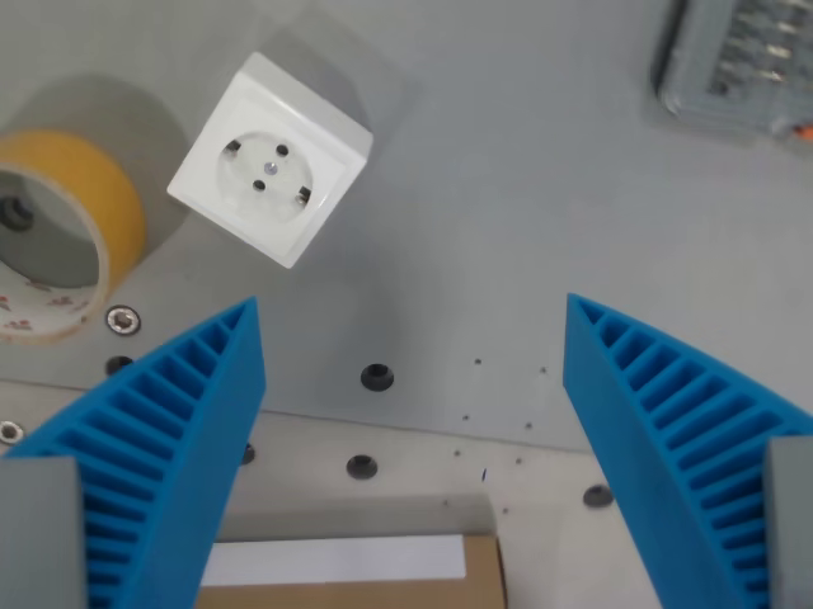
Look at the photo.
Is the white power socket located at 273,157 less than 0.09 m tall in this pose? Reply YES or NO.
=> YES
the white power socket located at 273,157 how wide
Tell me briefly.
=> It's about 0.061 m across.
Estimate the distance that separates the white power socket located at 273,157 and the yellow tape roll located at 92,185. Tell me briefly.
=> Best guess: 0.080 m.
